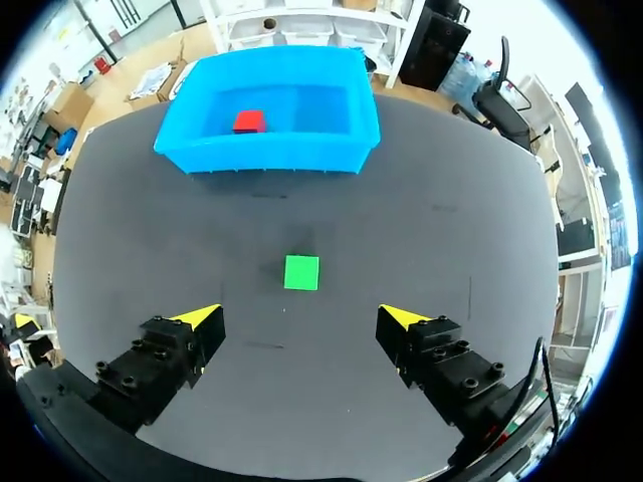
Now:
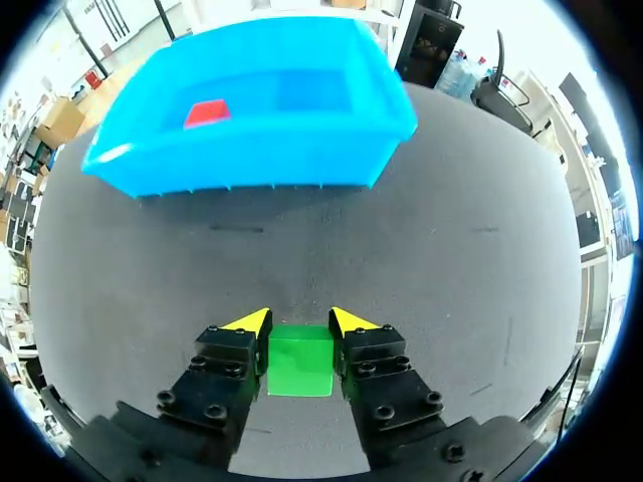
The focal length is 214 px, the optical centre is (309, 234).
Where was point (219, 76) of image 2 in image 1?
[251, 85]
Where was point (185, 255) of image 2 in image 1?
[231, 213]
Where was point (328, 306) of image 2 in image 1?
[325, 247]
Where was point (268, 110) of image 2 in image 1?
[290, 118]
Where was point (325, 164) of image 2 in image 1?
[327, 159]
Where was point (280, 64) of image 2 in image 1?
[298, 81]
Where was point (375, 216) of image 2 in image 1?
[358, 193]
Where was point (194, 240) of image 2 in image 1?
[238, 203]
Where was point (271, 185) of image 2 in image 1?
[293, 169]
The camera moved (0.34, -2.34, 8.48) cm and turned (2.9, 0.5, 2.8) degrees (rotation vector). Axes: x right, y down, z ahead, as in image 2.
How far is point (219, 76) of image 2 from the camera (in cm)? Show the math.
Match in image 1: (251, 85)
Lens distortion: too large to triangulate
Estimated depth ≈ 17.8 cm
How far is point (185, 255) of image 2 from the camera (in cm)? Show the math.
Match in image 1: (231, 213)
Lens distortion: too large to triangulate
Estimated depth ≈ 13.8 cm
